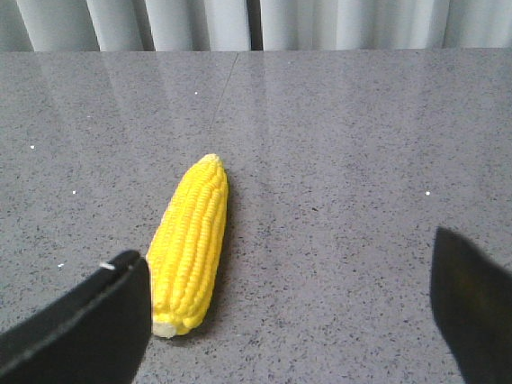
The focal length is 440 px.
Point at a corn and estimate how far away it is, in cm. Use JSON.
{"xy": [183, 257], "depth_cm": 29.9}
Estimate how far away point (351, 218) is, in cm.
38.5
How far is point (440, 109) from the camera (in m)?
0.53
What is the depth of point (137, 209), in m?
0.41
